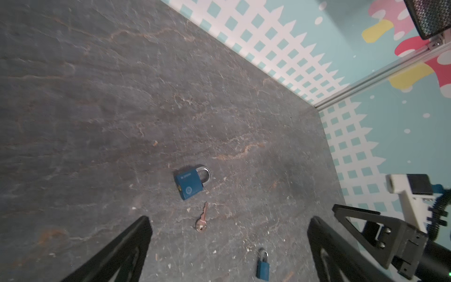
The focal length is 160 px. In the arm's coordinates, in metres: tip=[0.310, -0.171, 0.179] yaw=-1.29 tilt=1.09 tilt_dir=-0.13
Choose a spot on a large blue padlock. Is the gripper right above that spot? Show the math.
Large blue padlock: at (190, 181)
Spot straight below the gripper: (151, 226)
Error right in the image ≈ 0.043 m
Error up in the image ≈ 0.059 m
Image right, in the arm's axes = (cos(yaw), sin(yaw)) = (cos(-1.29), sin(-1.29)) = (0.277, -0.961)
Image up, in the arm's axes = (-sin(yaw), cos(yaw)) = (0.961, 0.277)
Move = error right · image right + error up · image up = 0.043 · (0.277, -0.961) + 0.059 · (0.961, 0.277) = (0.069, -0.025) m
Goal = tip + move = (0.310, -0.171) + (0.069, -0.025) = (0.379, -0.196) m
Distance to move = √(0.069² + (-0.025)²) = 0.073 m
Lined up (within 0.02 m)? 0.073 ≥ 0.02, so no
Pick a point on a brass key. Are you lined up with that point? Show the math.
Brass key: at (202, 218)
Spot straight below the gripper: (151, 226)
Error right in the image ≈ 0.076 m
Error up in the image ≈ 0.010 m
Image right, in the arm's axes = (cos(yaw), sin(yaw)) = (cos(-1.29), sin(-1.29)) = (0.277, -0.961)
Image up, in the arm's axes = (-sin(yaw), cos(yaw)) = (0.961, 0.277)
Move = error right · image right + error up · image up = 0.076 · (0.277, -0.961) + 0.010 · (0.961, 0.277) = (0.031, -0.070) m
Goal = tip + move = (0.310, -0.171) + (0.031, -0.070) = (0.341, -0.241) m
Distance to move = √(0.031² + (-0.070)²) = 0.077 m
Lined up (within 0.02 m)? 0.077 ≥ 0.02, so no
